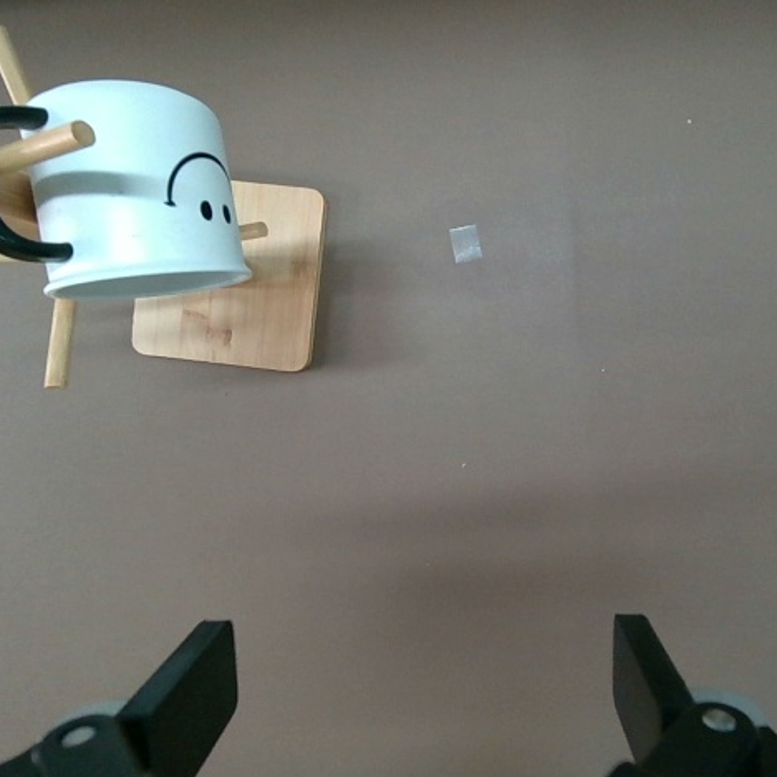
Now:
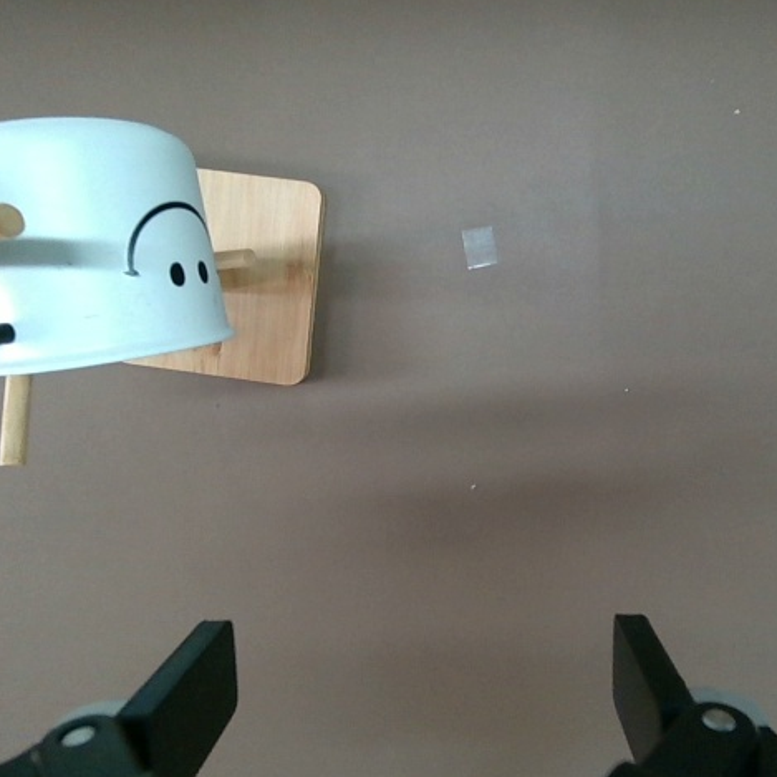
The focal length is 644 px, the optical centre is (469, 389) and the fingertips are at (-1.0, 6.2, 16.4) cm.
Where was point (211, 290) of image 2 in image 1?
[233, 231]
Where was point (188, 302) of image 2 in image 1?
[214, 234]
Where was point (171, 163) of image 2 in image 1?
[204, 123]
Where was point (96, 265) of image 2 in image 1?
[142, 195]
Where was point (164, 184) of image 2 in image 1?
[198, 138]
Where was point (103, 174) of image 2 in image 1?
[150, 123]
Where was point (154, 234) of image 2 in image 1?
[189, 175]
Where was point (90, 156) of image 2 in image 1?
[140, 108]
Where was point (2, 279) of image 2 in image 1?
[65, 205]
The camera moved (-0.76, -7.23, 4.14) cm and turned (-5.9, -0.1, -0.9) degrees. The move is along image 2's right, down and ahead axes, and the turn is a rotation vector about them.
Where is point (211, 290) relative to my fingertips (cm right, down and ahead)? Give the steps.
In image 1: (233, 231)
Lens distortion: small
With the camera's turn undone = (233, 231) rotated by (5.9, 0.1, 0.9) degrees = (230, 155)
Disparity in y = 155 - 290 = -135 px
Pixels from centre = 155 - 389 = -234 px
Depth = (focal length * move down - pixels from centre * move ahead) / disparity = (644 * (-7.23) - (-234) * 4.14) / (-135) = (-4656.12 - (-968.76)) / (-135) = -3687.36 / (-135) = 27.3 cm
Right of the camera = (x - centre x) * depth / focal length = (211 - 469) * 27.3 / 644 = -10.9 cm
Down from the camera = (y - centre y) * depth / focal length = (290 - 389) * 27.3 / 644 = -4.2 cm
From the fingertips = (right, down, depth) - fingertips = (-10.9, -4.2, 27.3) - (-1.0, 6.2, 16.4) = (-9.9, -10.4, 10.9) cm
Would closing now pinch that exact spot? no
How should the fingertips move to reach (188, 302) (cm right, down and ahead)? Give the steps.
In image 1: (214, 234)
Lens distortion: small
With the camera's turn undone = (214, 234) rotated by (5.9, 0.1, 0.9) degrees = (210, 158)
Disparity in y = 158 - 302 = -144 px
Pixels from centre = 158 - 389 = -231 px
Depth = (focal length * move down - pixels from centre * move ahead) / disparity = (644 * (-7.23) - (-231) * 4.14) / (-144) = (-4656.12 - (-956.34)) / (-144) = -3699.78 / (-144) = 25.7 cm
Right of the camera = (x - centre x) * depth / focal length = (188 - 469) * 25.7 / 644 = -11.2 cm
Down from the camera = (y - centre y) * depth / focal length = (302 - 389) * 25.7 / 644 = -3.5 cm
From the fingertips = (right, down, depth) - fingertips = (-11.2, -3.5, 25.7) - (-1.0, 6.2, 16.4) = (-10.2, -9.7, 9.3) cm
Would closing now pinch that exact spot? no
